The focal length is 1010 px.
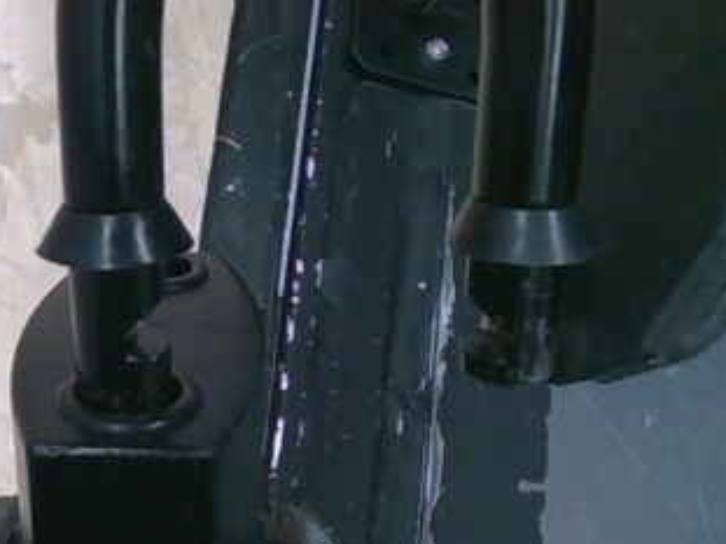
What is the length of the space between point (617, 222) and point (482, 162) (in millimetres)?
16

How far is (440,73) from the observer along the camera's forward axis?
0.44 meters

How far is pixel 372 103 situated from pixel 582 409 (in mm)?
152

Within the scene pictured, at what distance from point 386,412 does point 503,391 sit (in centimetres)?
5.0

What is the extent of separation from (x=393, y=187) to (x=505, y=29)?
34.0cm

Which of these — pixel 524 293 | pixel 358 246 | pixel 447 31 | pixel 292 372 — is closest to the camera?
pixel 524 293

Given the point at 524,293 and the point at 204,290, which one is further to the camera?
the point at 204,290

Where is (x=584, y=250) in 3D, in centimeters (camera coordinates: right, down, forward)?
(1.8, -0.1, 8.6)

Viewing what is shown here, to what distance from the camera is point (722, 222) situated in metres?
0.08

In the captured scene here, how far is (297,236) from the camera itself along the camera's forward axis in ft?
1.31

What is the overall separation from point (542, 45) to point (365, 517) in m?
0.31

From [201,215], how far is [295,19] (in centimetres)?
10.1

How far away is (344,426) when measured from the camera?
379mm

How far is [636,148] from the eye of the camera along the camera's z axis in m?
0.09

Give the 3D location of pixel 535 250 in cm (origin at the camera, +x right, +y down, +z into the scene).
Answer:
(1.3, -0.1, 8.4)

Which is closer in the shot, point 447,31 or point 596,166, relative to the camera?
point 596,166

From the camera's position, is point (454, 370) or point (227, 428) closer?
point (227, 428)

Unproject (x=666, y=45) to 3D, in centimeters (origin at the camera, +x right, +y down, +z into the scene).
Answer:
(2.6, -1.9, 9.3)

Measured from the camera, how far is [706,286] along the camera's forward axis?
0.265 ft

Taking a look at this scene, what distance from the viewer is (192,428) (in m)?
0.09

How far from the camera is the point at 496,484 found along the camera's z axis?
39.2 cm

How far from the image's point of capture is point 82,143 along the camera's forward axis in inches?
3.08

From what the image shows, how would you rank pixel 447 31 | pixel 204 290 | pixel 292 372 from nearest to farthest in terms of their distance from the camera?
pixel 204 290
pixel 292 372
pixel 447 31
